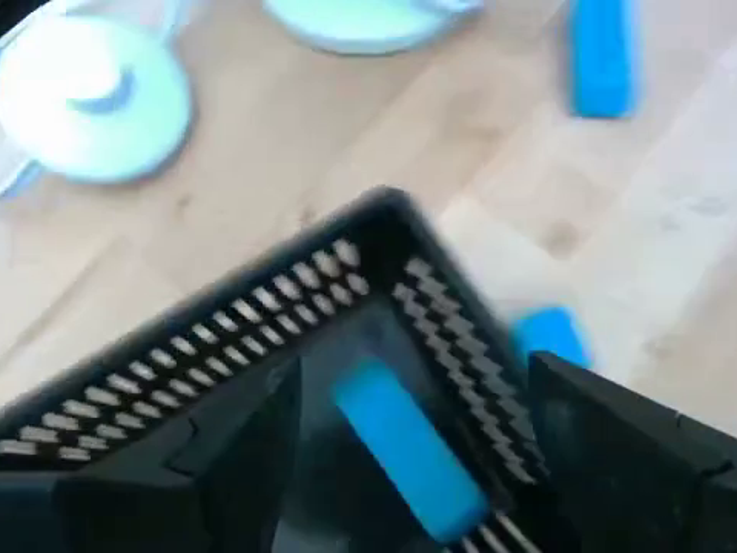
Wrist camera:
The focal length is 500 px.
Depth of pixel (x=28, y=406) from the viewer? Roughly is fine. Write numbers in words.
twelve centimetres

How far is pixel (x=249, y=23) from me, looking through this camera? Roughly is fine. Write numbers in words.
twenty-one centimetres

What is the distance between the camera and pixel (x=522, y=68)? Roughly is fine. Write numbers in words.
twenty centimetres

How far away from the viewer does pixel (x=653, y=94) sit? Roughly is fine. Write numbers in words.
twenty centimetres

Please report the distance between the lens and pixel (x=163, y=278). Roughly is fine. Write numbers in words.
eighteen centimetres

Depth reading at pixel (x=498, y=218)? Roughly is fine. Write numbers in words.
eighteen centimetres

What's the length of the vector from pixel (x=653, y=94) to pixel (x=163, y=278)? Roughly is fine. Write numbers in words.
twenty centimetres

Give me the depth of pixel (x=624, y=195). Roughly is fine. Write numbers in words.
nineteen centimetres

